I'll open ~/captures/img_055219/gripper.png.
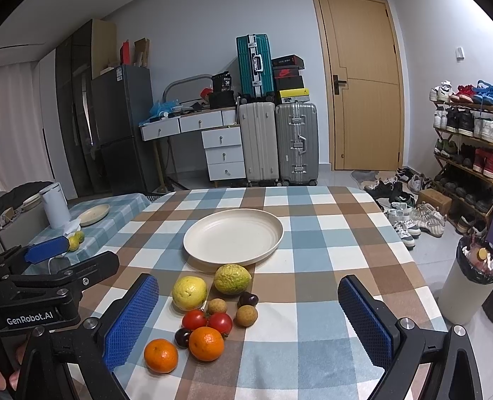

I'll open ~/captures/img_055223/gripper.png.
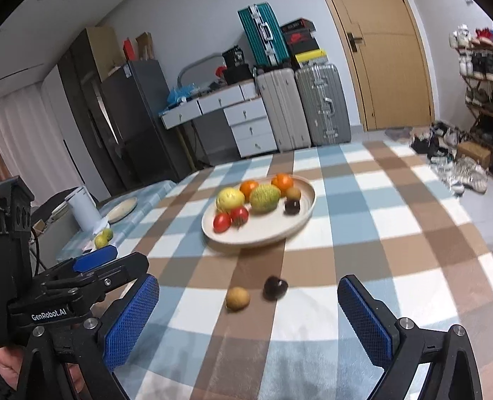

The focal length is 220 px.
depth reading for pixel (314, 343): 16.1 centimetres.
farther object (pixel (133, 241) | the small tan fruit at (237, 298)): Pixel (133, 241).
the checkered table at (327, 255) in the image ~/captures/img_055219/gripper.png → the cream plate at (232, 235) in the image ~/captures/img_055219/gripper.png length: 19.4 centimetres.
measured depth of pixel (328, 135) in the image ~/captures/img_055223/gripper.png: 165.2 centimetres.
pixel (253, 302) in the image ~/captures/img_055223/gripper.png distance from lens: 22.5 centimetres.
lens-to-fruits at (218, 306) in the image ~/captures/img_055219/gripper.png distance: 25.9 centimetres.
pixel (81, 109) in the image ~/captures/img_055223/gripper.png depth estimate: 204.4 centimetres.
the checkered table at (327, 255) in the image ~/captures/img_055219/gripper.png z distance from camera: 36.2 centimetres.
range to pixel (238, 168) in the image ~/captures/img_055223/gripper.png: 62.8 centimetres.
